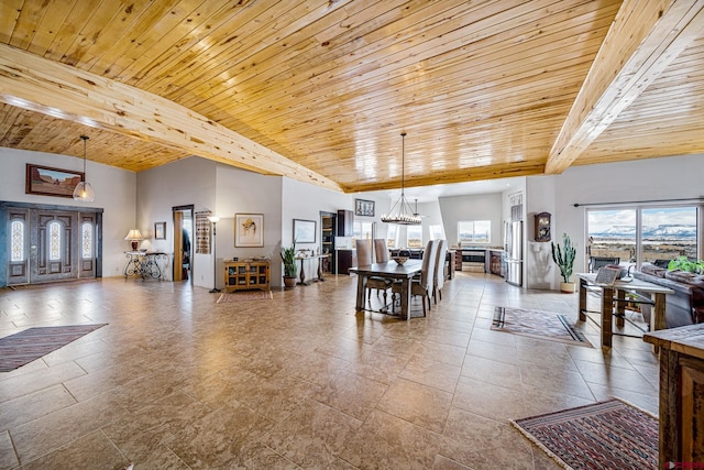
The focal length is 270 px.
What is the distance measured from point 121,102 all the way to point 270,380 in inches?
145

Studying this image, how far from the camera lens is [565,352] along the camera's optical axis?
2.84m

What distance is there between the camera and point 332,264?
840 centimetres

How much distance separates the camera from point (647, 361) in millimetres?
2621

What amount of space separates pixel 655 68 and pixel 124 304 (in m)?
7.51

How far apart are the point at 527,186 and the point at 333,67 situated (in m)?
5.50

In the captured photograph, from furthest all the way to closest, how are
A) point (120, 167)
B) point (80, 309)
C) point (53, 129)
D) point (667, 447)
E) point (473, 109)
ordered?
point (120, 167) > point (53, 129) > point (80, 309) > point (473, 109) > point (667, 447)

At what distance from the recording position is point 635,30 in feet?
6.19

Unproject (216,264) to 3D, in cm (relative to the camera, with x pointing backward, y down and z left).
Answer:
(-623, 69, 316)

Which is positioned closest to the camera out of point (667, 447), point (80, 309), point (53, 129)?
point (667, 447)

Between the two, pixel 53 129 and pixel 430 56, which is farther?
pixel 53 129

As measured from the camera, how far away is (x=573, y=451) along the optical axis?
5.02 feet

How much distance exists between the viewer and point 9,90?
254cm

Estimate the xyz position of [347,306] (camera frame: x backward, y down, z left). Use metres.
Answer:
(-4.69, 1.25, 0.09)

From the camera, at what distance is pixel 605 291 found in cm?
301

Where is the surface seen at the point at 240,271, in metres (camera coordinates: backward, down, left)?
(-5.95, 0.81, 2.48)

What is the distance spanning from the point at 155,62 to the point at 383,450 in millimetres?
4104

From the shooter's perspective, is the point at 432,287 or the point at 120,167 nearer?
the point at 432,287

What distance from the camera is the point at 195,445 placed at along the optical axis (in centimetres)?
159

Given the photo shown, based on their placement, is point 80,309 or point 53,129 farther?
point 53,129

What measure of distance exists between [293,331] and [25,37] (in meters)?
3.93

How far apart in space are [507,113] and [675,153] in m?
4.09

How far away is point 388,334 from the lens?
3395 millimetres
